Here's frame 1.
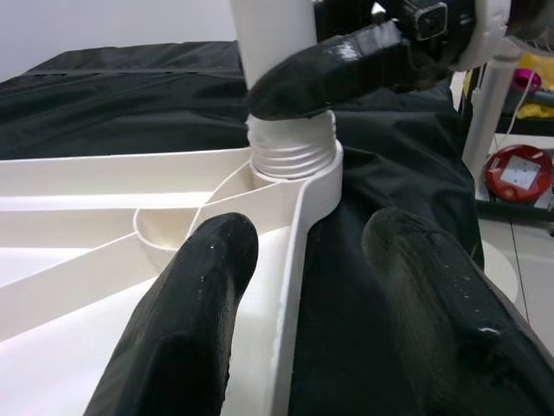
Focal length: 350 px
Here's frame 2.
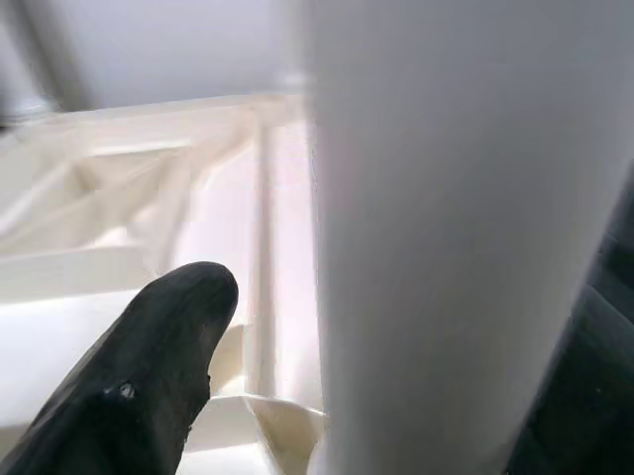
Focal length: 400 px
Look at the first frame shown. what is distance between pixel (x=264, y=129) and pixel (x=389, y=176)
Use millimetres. 91 mm
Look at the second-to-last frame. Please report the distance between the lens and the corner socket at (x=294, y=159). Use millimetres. 170 mm
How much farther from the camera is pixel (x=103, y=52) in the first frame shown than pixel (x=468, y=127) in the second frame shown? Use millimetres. 448 mm
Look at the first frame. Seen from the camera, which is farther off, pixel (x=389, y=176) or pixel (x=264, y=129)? pixel (x=389, y=176)
